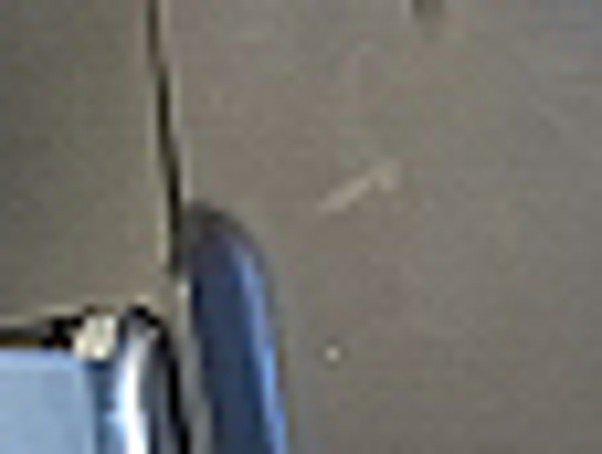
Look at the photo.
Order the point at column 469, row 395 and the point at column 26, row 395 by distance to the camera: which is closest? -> The point at column 26, row 395
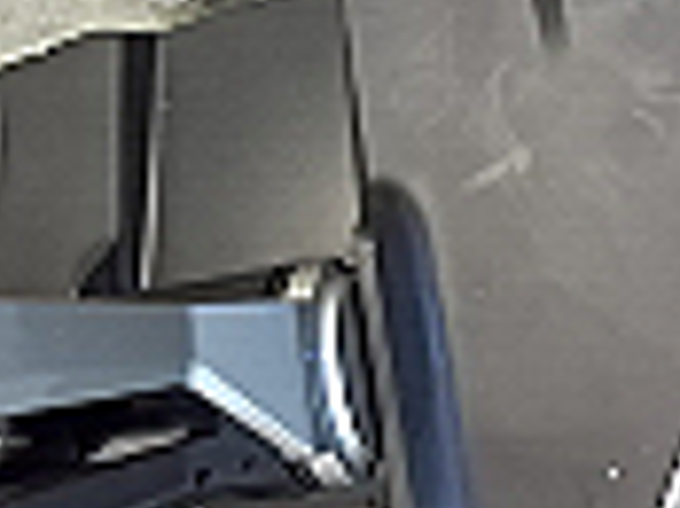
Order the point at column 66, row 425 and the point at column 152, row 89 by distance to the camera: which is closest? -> The point at column 66, row 425
